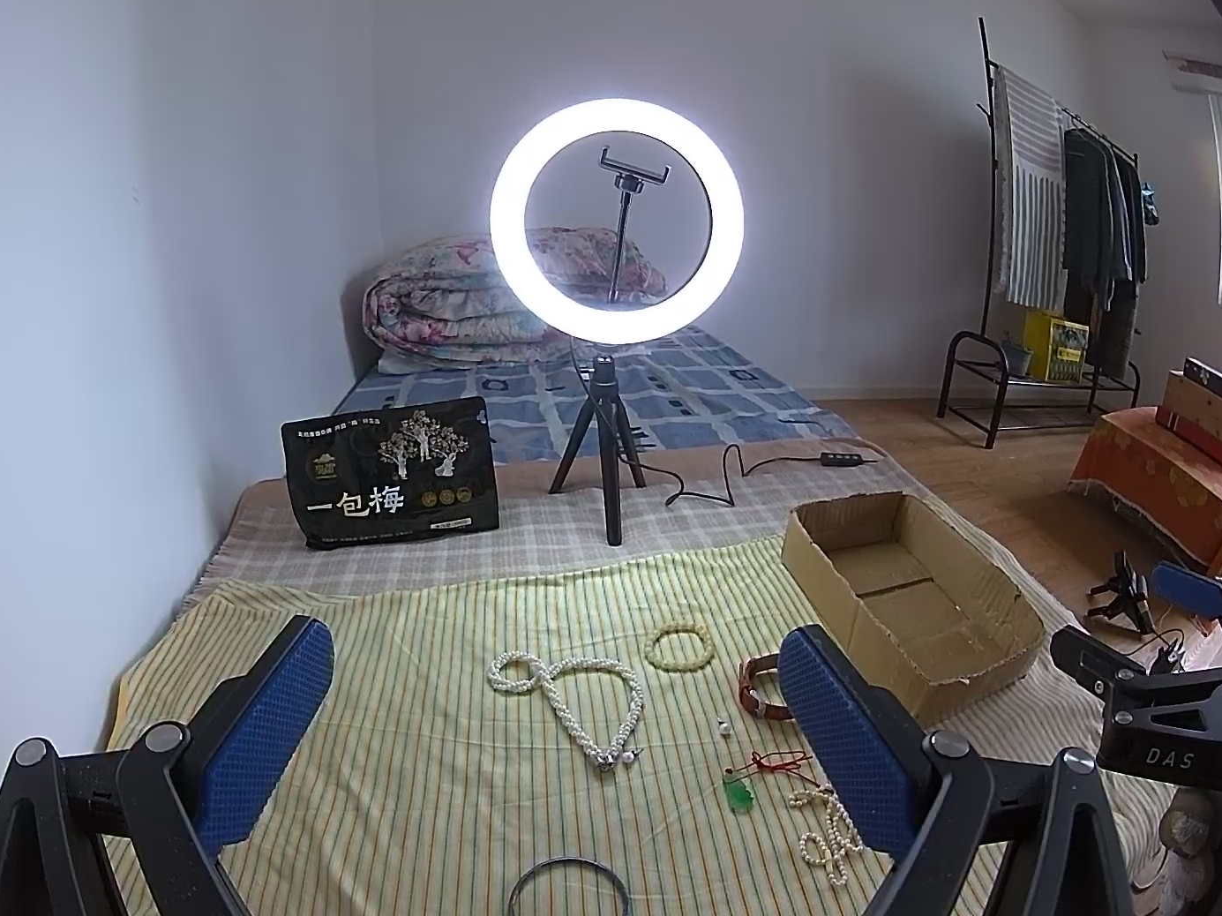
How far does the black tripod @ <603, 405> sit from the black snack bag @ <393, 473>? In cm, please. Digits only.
24.5
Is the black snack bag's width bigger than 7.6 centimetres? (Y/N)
Y
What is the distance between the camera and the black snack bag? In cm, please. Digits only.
58.6
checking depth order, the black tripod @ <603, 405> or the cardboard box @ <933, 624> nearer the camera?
cardboard box
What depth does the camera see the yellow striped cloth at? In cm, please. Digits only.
31.8
